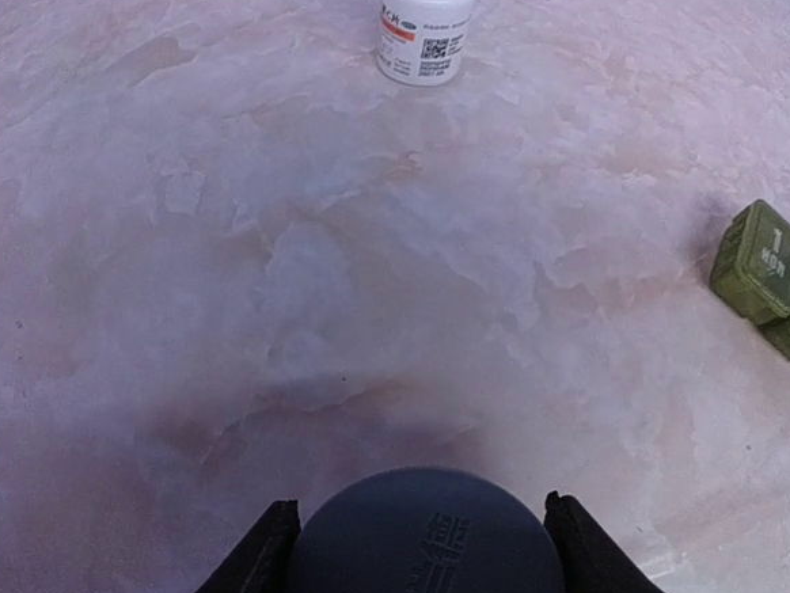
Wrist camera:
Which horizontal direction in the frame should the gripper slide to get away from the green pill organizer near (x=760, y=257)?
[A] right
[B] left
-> B
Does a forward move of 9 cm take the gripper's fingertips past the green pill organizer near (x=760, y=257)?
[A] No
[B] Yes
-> B
